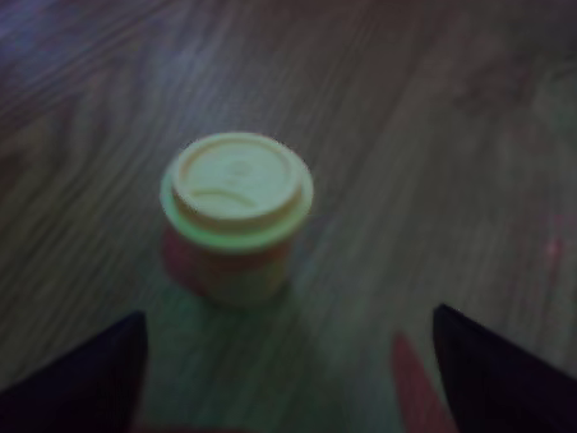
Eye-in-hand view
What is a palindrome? A palindrome is a word or phrase that reads the same forwards and backwards, such as "level".
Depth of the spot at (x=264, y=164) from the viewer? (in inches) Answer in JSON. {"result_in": 5.4}
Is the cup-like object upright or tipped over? Upright
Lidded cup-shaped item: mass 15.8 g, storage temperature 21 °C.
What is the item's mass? The item's mass is 15.8 g.
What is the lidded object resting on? A wood-grain surface
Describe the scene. A small cup-shaped object with a pale, rounded lid sits on a dark wood-grain surface. The image is dim and blurry, with reddish and greenish tints. Dark shapes, likely the gripper's fingers, show at the two lower corners.
